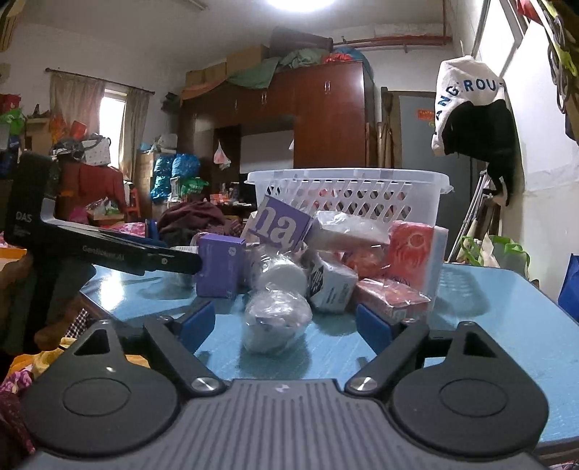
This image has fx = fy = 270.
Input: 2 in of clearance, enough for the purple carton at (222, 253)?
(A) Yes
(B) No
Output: (A)
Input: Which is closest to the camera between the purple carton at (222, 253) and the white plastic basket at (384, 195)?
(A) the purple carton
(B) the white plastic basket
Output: (A)
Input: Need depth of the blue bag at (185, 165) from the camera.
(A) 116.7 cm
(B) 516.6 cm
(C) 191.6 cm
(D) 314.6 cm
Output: (D)
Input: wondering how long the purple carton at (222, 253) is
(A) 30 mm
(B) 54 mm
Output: (B)
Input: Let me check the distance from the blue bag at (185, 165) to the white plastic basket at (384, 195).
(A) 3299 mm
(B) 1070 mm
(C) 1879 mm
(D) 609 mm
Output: (A)
